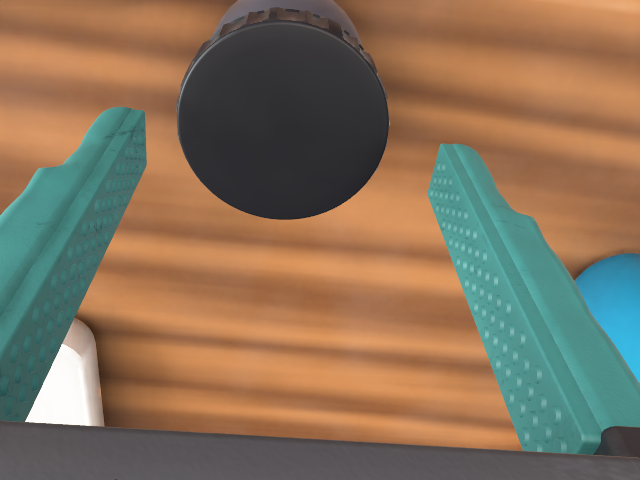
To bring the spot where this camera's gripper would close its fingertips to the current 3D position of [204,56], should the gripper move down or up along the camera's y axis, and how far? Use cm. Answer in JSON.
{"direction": "up", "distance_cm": 3.0}

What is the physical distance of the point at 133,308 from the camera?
0.325 m

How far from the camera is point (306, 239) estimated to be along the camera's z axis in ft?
0.996

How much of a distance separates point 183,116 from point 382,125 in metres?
0.063

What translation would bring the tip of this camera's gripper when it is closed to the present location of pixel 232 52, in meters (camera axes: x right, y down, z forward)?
(-0.018, -0.031, 0.008)

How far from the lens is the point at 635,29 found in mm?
250

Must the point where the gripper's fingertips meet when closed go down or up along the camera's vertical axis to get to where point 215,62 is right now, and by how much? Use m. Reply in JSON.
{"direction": "up", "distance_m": 0.029}

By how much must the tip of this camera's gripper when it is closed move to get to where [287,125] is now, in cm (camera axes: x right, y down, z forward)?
(-0.3, -1.2, 2.2)

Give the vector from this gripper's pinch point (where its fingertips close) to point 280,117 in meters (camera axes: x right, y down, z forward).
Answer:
(-0.005, -0.014, 0.020)

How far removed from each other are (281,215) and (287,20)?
0.066 meters

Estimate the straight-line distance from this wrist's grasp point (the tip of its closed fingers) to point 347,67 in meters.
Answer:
0.034

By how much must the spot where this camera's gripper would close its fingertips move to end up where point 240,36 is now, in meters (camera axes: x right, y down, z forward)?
(-0.016, -0.035, 0.006)

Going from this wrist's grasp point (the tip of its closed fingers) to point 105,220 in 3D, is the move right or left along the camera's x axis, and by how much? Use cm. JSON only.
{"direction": "left", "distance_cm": 3.8}

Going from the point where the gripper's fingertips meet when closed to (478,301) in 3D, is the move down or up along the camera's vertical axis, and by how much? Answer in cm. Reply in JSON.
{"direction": "down", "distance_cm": 3.8}

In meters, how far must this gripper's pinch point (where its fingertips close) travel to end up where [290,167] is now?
0.030

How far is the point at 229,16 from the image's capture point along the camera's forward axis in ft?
0.695

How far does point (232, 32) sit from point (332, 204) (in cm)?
6.6

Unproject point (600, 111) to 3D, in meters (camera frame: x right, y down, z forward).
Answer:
(0.129, -0.059, 0.270)

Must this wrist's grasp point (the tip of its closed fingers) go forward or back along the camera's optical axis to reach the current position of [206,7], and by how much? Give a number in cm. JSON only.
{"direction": "forward", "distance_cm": 7.3}

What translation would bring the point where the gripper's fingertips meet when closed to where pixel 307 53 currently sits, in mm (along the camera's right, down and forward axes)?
(4, -31, 9)
